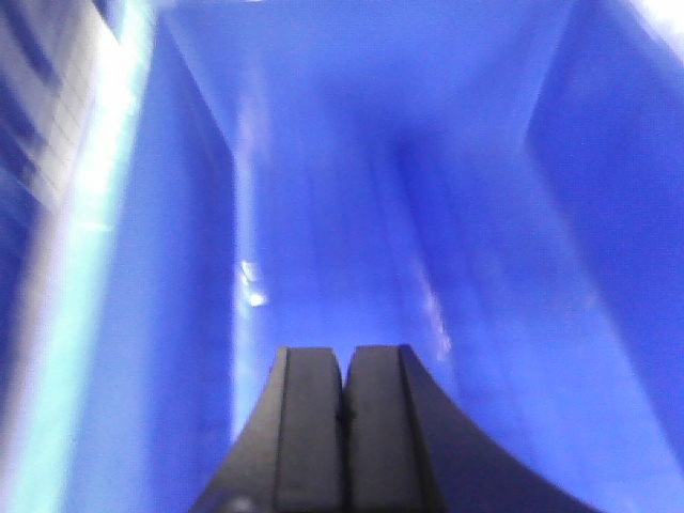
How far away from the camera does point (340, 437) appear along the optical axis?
8.6cm

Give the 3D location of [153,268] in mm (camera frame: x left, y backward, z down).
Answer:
(109, -309, 18)

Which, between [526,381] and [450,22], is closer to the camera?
[526,381]

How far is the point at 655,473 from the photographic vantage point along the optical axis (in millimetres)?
337

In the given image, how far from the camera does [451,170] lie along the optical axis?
517mm

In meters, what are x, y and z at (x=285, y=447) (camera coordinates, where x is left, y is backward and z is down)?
(0.009, -0.083, 0.033)

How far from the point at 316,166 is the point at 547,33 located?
23.4 cm

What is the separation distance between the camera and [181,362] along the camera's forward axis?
1.118 feet

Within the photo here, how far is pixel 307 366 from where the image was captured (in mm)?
102

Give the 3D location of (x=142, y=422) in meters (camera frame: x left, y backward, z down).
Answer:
(0.100, -0.269, 0.093)

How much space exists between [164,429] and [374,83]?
1.065ft

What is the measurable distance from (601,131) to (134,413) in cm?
37.1

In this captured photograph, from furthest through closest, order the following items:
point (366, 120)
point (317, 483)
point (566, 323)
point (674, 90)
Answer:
point (366, 120) > point (566, 323) > point (674, 90) > point (317, 483)

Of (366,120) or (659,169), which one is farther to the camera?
(366,120)

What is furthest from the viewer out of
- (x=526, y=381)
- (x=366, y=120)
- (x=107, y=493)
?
(x=366, y=120)

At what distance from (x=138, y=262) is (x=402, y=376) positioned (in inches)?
8.76

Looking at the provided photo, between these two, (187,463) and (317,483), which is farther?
(187,463)

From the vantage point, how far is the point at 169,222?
0.350m

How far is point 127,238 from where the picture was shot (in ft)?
0.898

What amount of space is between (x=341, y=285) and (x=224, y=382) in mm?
117

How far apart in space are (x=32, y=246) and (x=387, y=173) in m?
0.317

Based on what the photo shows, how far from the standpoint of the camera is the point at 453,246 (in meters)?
0.456

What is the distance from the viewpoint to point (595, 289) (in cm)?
42.2
